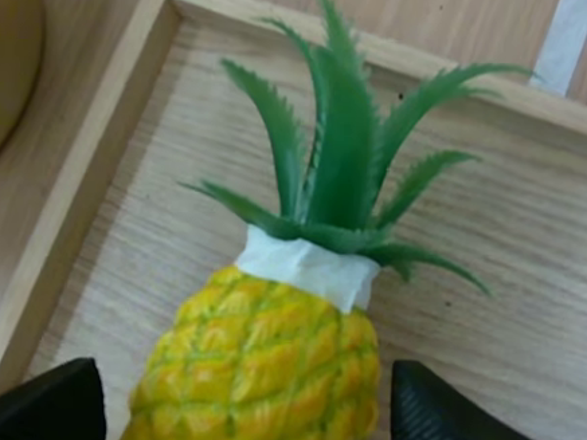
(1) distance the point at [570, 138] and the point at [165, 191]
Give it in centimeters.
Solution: 12.4
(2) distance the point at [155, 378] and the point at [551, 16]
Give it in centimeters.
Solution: 16.3
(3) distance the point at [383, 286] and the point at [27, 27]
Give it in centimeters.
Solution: 15.2
